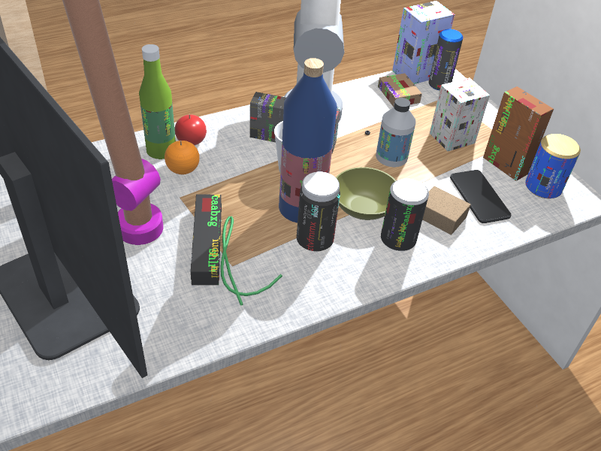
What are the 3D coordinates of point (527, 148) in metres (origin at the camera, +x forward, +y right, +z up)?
(1.314, 0.439, 0.149)

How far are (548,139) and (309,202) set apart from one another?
0.507m

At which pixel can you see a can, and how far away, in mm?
(445, 58), 1523 mm

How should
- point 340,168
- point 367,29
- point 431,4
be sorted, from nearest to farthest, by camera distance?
1. point 340,168
2. point 431,4
3. point 367,29

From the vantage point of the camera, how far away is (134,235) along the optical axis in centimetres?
116.6

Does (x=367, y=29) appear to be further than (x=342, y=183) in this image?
Yes

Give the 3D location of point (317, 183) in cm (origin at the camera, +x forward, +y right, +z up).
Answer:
(112.6, 2.8, 7.1)

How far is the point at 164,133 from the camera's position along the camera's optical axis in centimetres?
131.4

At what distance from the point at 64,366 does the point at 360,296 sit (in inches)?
18.88

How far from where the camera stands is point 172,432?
64.14 inches

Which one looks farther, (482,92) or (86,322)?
(482,92)

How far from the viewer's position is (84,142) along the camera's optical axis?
63.3 centimetres

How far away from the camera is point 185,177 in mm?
1320

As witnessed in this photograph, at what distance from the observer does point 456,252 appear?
1.222m

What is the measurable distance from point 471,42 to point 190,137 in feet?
6.703

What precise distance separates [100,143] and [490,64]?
99.5cm

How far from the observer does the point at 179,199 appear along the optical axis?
4.186 ft

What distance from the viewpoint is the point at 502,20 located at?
165.2cm
